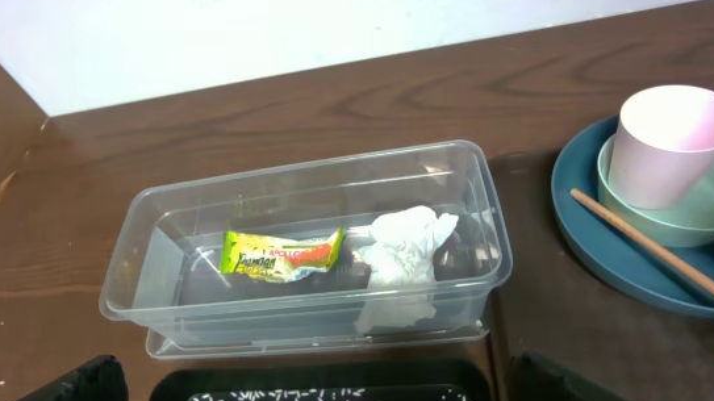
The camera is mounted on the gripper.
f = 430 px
Query: Does moving the white tissue a short way to the left in the image take it farther from the yellow-green-orange snack wrapper?
Result: no
Query: Suppose the white tissue was accidentally set down in the yellow-green-orange snack wrapper's spot. To return it, should it go left or right in this view?
Result: right
Query: Someone facing the camera is told to glance toward the cup. With 12 o'clock straight ahead, should they glance nearer 9 o'clock or 3 o'clock?
Result: 9 o'clock
Query: From the middle of the image, which direction, right or left, should a sideways sweep go so that it reaches the border having never met the cup?
Result: left
